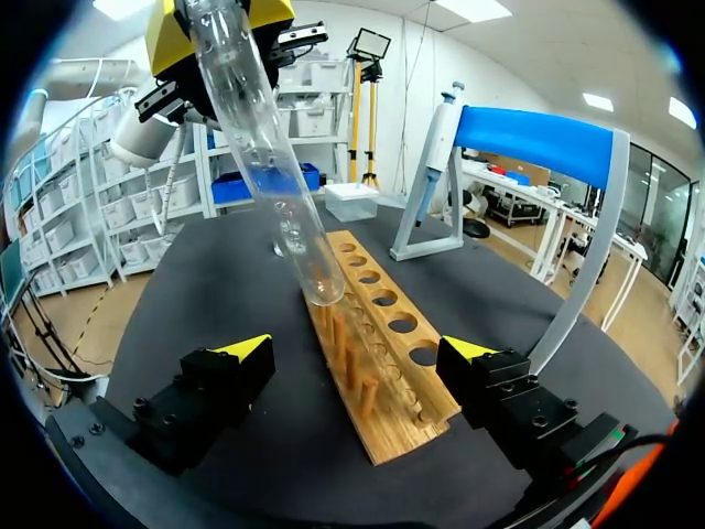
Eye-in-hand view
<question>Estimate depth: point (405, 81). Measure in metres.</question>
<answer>2.030</answer>
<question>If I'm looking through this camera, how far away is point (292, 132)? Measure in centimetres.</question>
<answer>154.3</answer>
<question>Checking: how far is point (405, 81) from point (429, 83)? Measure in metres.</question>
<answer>0.356</answer>
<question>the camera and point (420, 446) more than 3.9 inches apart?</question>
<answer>yes</answer>
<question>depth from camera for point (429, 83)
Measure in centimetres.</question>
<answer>213.5</answer>
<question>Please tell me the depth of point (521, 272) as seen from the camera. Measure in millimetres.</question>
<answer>363</answer>
